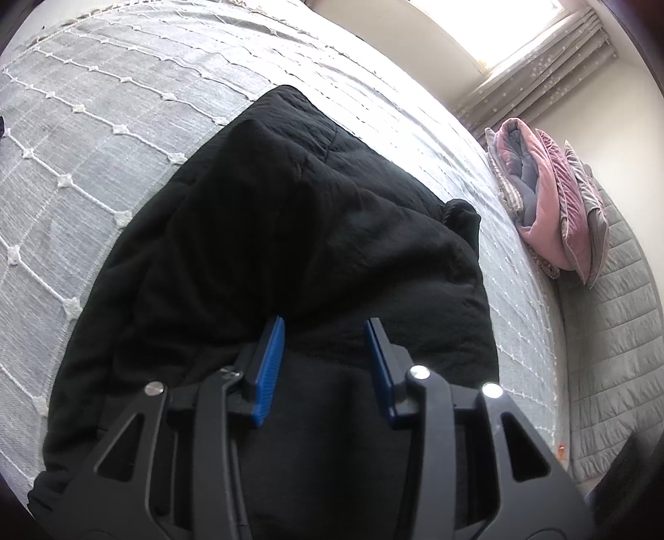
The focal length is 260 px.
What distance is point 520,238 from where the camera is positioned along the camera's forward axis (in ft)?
2.414

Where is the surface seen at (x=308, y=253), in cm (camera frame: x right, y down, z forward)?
(-0.6, -0.5, 12.2)

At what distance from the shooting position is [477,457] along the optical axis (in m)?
0.048

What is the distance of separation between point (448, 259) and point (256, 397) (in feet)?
0.502

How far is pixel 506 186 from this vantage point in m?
0.836

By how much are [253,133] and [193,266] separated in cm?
7.5

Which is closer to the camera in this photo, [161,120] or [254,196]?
[254,196]

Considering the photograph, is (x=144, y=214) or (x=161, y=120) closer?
(x=144, y=214)

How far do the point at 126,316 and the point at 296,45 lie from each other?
596mm

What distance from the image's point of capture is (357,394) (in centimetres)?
10.8

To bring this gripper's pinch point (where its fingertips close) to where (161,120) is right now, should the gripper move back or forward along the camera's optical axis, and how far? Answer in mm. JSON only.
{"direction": "forward", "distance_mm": 32}

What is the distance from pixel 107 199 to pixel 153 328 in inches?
3.86

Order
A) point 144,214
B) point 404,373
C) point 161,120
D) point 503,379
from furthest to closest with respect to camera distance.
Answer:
point 503,379
point 161,120
point 144,214
point 404,373

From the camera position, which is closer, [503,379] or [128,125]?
[128,125]

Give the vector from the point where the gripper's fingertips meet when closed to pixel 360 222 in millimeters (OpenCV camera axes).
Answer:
(21, -58, 10)

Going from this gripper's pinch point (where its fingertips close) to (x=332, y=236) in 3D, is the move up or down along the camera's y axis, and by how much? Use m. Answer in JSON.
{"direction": "up", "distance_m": 0.049}

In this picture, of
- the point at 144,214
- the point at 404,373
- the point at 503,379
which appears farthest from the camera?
the point at 503,379

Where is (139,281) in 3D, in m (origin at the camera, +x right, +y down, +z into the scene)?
(-0.090, 0.008, 0.102)

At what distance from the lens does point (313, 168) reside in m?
0.129

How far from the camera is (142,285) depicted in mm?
101

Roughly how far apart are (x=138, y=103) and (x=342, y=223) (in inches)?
8.69

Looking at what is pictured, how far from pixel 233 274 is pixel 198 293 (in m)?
0.019

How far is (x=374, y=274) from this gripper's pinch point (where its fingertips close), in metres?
0.041

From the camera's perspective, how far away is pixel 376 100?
0.455 meters

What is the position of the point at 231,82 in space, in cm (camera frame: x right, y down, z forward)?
(-10.6, -21.3, 23.0)

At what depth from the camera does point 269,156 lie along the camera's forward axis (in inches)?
4.63

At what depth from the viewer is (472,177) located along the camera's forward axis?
2.020ft
